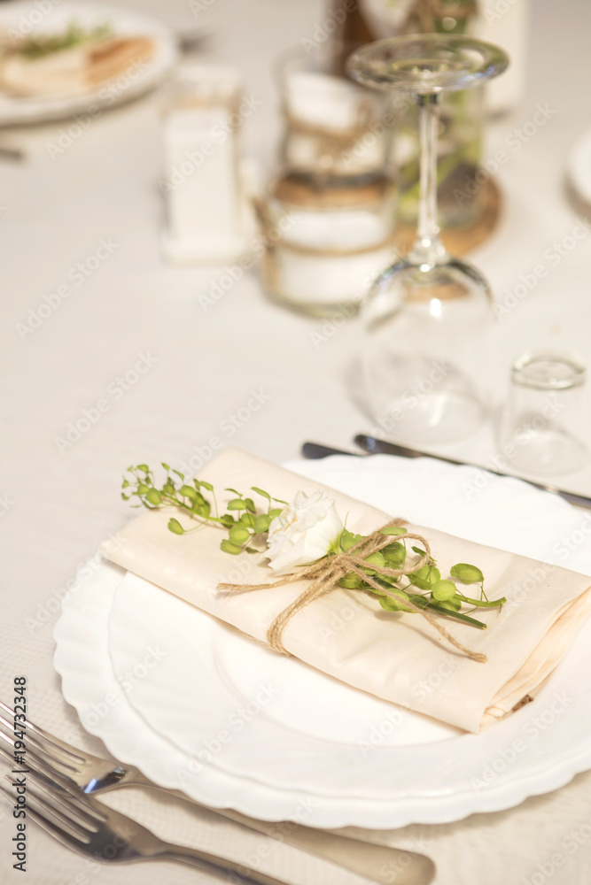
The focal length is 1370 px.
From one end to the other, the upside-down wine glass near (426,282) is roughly 204 mm.
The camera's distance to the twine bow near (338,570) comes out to 544 mm.
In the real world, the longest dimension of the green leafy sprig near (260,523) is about 163 mm.
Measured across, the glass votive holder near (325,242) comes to 76 mm.
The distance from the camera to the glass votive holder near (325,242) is 770 mm.
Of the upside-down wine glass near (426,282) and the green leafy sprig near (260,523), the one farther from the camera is the upside-down wine glass.
